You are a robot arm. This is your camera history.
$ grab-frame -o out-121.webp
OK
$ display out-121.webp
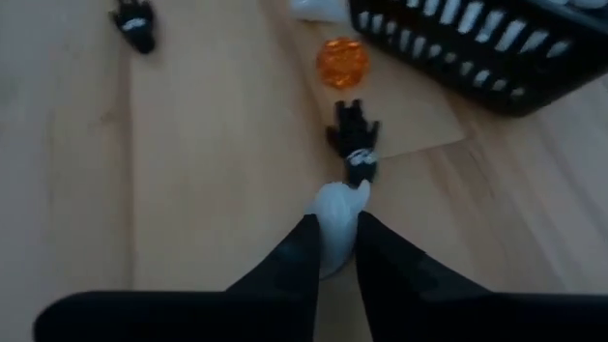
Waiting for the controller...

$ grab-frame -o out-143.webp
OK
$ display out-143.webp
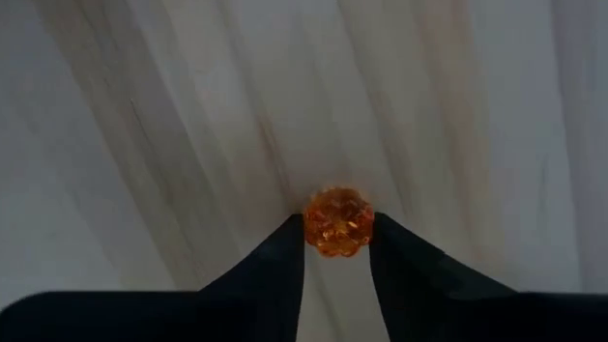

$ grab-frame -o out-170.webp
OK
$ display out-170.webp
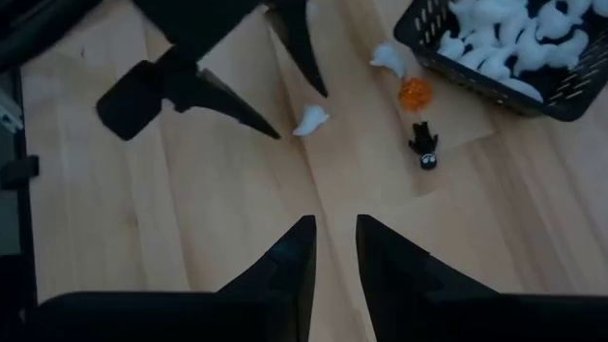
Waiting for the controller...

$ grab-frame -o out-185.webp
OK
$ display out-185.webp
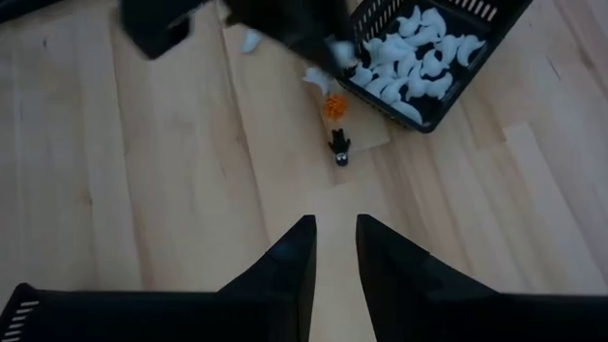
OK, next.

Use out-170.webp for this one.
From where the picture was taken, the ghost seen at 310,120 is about 0.262 m away.
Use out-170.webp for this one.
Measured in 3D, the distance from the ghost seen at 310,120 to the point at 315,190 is 0.059 m.
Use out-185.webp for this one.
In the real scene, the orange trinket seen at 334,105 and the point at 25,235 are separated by 0.360 m, point to point.
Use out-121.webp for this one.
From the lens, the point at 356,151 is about 0.114 m away.
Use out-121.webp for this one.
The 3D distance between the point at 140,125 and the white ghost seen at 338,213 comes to 0.092 m.
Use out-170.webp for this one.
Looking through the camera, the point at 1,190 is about 0.378 m away.
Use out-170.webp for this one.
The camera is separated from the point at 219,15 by 0.188 m.
